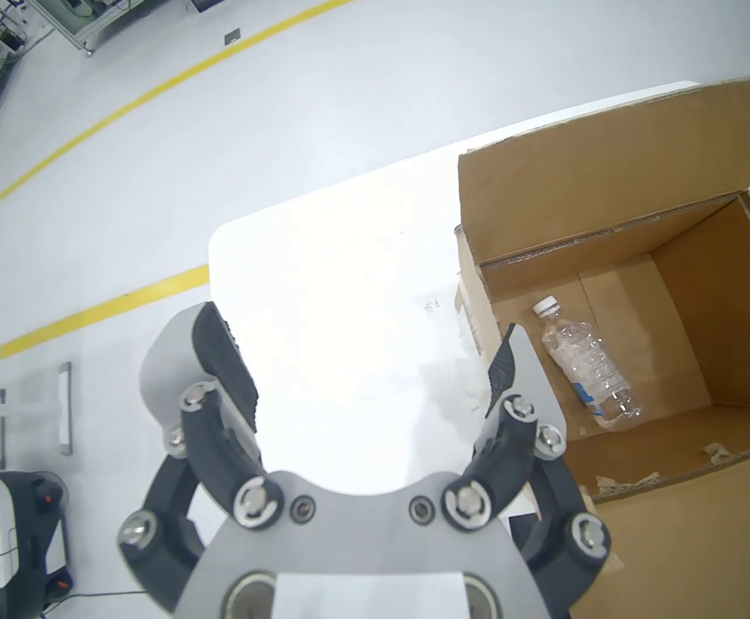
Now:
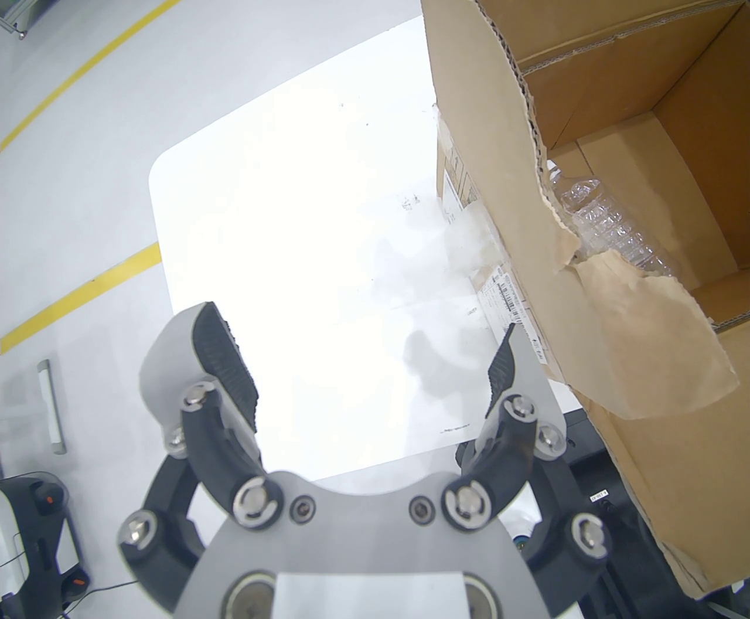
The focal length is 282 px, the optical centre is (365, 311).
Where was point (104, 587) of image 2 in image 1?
[85, 593]
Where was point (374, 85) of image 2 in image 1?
[412, 199]
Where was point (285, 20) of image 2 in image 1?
[335, 85]
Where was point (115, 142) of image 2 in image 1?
[168, 171]
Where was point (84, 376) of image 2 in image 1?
[103, 383]
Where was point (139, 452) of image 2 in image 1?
[143, 465]
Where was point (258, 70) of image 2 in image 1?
[306, 128]
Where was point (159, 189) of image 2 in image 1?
[218, 254]
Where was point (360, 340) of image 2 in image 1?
[376, 418]
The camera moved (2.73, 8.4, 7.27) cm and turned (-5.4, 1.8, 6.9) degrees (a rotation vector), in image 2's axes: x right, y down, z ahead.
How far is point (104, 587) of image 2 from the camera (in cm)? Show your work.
In image 1: (85, 593)
Lens distortion: too large to triangulate
Depth by eye ≈ 112.3 cm
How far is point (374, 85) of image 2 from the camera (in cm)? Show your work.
In image 1: (412, 199)
Lens distortion: too large to triangulate
Depth by eye ≈ 40.0 cm
